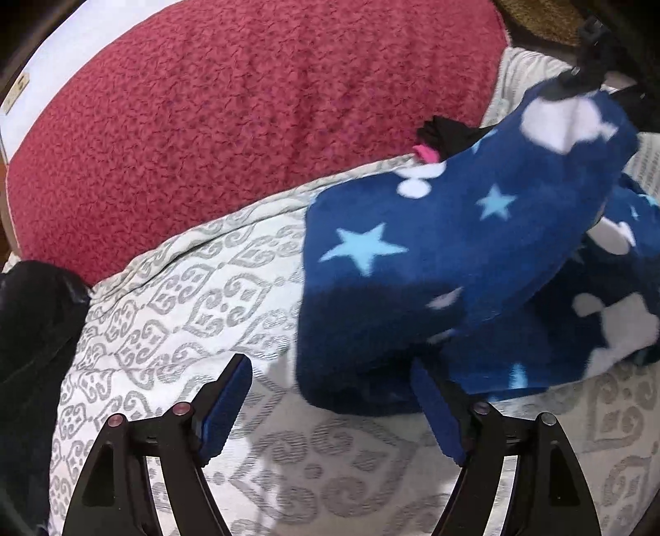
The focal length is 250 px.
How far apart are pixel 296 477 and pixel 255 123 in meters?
0.404

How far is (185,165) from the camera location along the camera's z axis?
0.310 metres

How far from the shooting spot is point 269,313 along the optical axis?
232 mm

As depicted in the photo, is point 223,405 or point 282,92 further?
point 282,92

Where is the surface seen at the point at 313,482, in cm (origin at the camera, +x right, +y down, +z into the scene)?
(-1.0, 11.1, 11.4)

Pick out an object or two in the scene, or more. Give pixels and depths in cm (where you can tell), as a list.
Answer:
- large red textured blanket (247, 103): 28.0 cm
- pants (475, 263)
- dark bag (29, 349)

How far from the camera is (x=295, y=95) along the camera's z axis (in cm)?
28.7

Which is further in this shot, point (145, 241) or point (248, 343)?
point (145, 241)

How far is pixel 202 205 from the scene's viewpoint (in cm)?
35.6

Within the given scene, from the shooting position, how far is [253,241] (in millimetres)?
301

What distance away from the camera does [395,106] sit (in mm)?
326

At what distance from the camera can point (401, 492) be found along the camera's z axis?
0.099m

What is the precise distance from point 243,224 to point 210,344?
168 millimetres

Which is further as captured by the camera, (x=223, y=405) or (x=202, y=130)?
(x=202, y=130)

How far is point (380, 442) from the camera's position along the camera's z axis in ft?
0.405

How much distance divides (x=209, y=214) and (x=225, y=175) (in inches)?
2.75

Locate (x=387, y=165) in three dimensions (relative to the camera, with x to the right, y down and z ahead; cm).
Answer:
(9.2, -19.7, 36.9)
